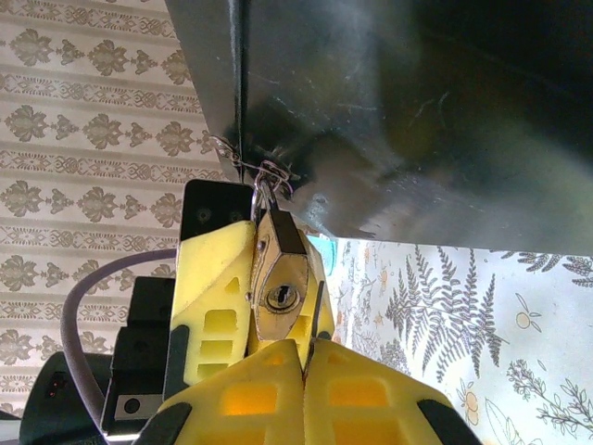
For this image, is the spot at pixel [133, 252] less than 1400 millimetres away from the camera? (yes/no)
yes

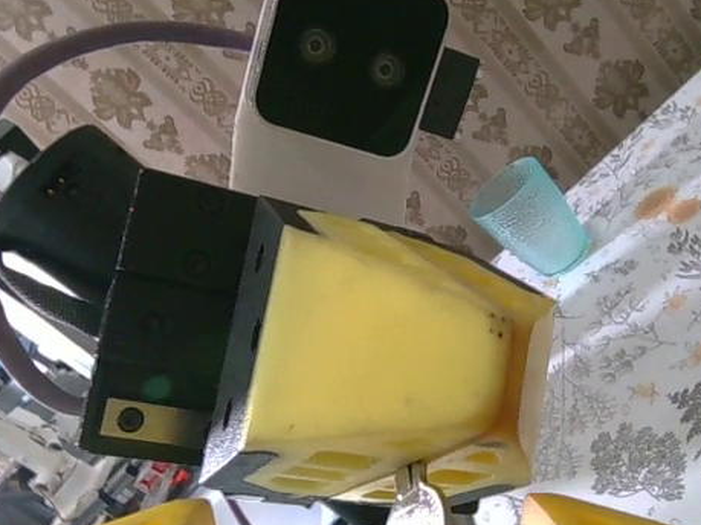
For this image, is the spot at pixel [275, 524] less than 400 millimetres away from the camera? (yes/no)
no

